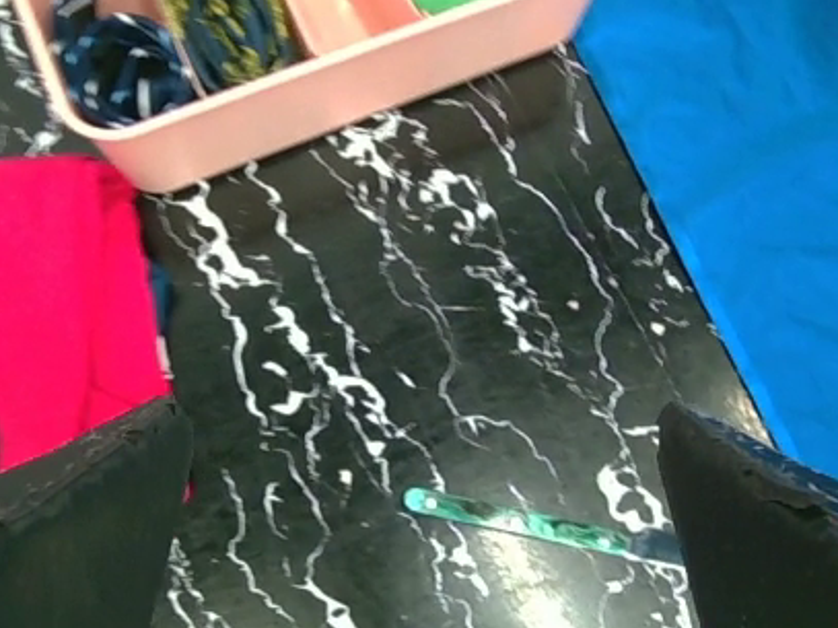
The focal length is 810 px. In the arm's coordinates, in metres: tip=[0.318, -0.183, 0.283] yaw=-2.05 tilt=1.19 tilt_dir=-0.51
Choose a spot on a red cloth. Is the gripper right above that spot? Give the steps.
Red cloth: pixel (5, 268)
Spot straight below the gripper: (389, 524)
Gap right in the image ~ -0.192 m
Gap up in the image ~ 0.116 m
Image right, in the arm's axes = (cos(yaw), sin(yaw)) = (cos(-2.05), sin(-2.05)) = (-0.461, -0.887)
Image up, in the arm's axes = (-sin(yaw), cos(yaw)) = (0.887, -0.461)
Move = gap right * image right + gap up * image up = -0.192 * (-0.461, -0.887) + 0.116 * (0.887, -0.461) = (0.191, 0.117) m
New position = tip + move = (0.318, -0.183) + (0.191, 0.117) = (0.509, -0.066) m
Distance to move = sqrt(0.191**2 + 0.117**2) = 0.224 m
Lined up (within 0.02 m)? 0.224 >= 0.02, so no
